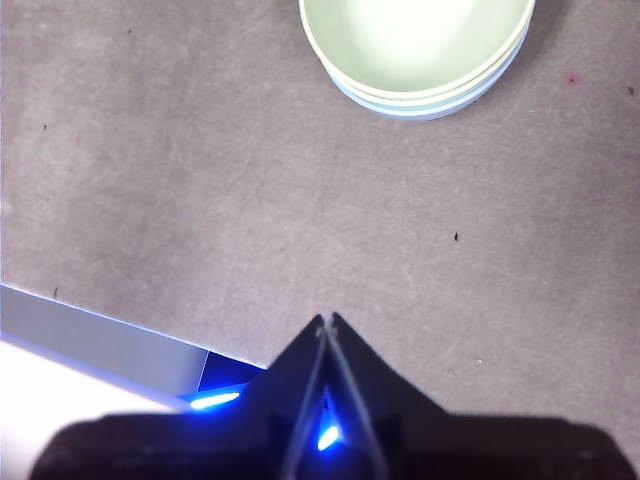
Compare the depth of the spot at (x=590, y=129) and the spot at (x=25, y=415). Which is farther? the spot at (x=25, y=415)
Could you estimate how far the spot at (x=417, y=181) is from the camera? about 33.4 centimetres
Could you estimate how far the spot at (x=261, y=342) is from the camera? about 35.2 centimetres
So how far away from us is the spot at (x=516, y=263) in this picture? about 31.0 centimetres
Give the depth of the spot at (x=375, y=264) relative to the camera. about 33.6 centimetres
